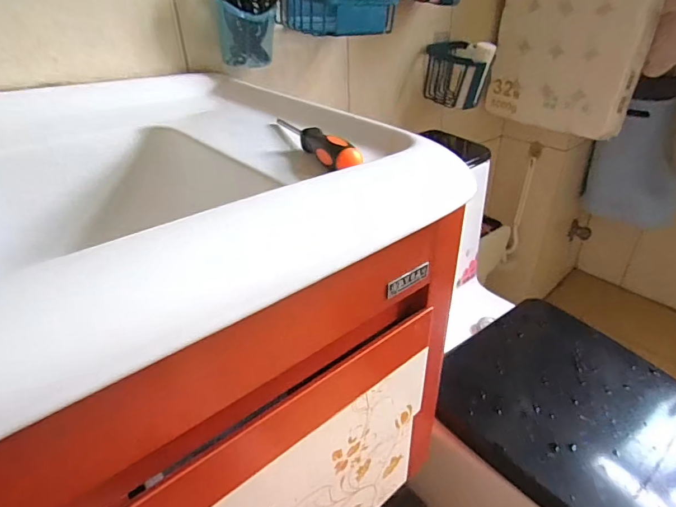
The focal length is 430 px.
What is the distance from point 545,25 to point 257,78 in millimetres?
709

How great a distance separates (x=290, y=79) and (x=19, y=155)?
1.331 ft

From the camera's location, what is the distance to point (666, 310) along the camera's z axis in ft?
5.18

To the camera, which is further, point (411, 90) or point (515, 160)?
point (515, 160)

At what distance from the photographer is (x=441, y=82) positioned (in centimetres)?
94.2

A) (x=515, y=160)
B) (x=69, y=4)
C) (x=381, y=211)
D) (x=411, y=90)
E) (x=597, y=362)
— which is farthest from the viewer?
(x=515, y=160)

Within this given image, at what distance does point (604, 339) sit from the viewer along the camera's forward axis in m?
0.74

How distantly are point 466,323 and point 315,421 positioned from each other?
0.60 meters

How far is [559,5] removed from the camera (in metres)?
0.93

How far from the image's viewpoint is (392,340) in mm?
385

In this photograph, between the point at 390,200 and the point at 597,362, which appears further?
the point at 597,362

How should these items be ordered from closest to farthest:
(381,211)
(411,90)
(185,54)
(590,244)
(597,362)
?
1. (381,211)
2. (185,54)
3. (597,362)
4. (411,90)
5. (590,244)

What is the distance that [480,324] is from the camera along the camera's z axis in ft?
2.75

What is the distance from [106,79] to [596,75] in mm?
953

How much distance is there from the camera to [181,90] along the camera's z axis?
60.2 centimetres

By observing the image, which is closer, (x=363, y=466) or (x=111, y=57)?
(x=363, y=466)

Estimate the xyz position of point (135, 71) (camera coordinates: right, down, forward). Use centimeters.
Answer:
(-26.5, -23.9, 58.6)

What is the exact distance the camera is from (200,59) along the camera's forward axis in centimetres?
63.3

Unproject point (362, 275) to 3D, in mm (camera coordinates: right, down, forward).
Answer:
(19, 17, 320)

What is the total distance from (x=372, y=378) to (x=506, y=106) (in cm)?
96.1

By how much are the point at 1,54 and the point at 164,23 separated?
0.606 feet

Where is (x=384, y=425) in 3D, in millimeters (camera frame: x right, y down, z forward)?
(49, 177, 439)

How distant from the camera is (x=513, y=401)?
63.3cm
